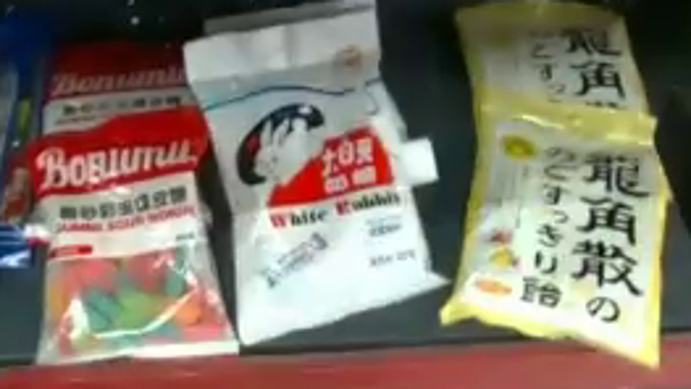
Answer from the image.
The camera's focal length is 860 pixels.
Which is nearer in depth, the spot at pixel [568, 119] or the spot at pixel [200, 316]?
(A) the spot at pixel [568, 119]
(B) the spot at pixel [200, 316]
B
How far into the scene is the spot at pixel [447, 172], counting from the camera?
(A) 91 centimeters
(B) 199 centimeters
(C) 135 centimeters
(D) 62 centimeters
D
Quick one: depth of the spot at pixel [476, 324]?
(A) 56 centimeters
(B) 91 centimeters
A
